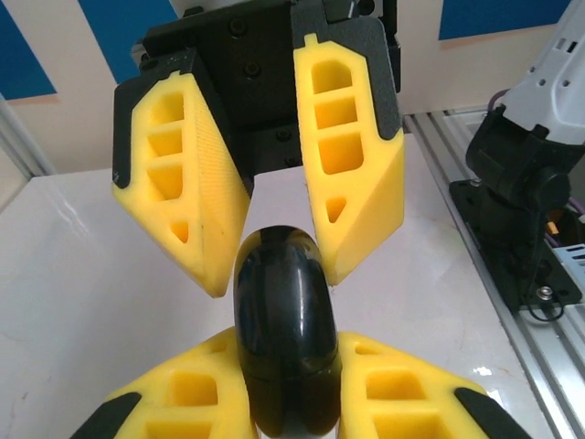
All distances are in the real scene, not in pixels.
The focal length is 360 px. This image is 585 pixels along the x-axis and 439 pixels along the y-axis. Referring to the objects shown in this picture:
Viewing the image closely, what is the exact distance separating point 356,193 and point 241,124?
7.7 centimetres

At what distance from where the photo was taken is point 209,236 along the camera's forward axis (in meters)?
0.10

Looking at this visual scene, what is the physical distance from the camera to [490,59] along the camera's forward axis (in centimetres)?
59.5

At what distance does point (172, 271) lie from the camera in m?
0.46

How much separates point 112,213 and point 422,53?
563 millimetres

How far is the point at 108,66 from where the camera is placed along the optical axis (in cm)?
60.1

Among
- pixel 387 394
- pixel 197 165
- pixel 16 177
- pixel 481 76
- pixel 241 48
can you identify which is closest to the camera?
pixel 387 394

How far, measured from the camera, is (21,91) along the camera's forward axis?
62.8 centimetres

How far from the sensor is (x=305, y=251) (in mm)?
75

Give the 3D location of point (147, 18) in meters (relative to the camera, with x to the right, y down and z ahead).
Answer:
(-0.226, -0.311, 0.553)

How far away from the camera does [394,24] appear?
12.6 cm

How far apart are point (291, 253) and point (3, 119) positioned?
79.5 cm

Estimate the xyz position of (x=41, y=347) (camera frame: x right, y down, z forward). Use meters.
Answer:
(-0.281, 0.144, 0.397)

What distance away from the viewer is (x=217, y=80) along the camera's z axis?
0.426ft

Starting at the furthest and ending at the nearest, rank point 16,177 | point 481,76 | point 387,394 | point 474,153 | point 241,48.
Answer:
point 16,177
point 481,76
point 474,153
point 241,48
point 387,394

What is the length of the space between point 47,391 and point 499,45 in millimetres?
773

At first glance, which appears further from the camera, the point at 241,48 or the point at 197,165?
the point at 241,48

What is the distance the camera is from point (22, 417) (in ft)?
1.12

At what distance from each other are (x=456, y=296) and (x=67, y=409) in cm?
40.3

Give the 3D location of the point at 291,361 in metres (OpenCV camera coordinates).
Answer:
(0.000, 0.026, 0.064)

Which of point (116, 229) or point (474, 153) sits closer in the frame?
point (474, 153)

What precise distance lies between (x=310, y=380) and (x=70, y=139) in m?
0.78

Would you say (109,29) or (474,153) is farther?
(109,29)
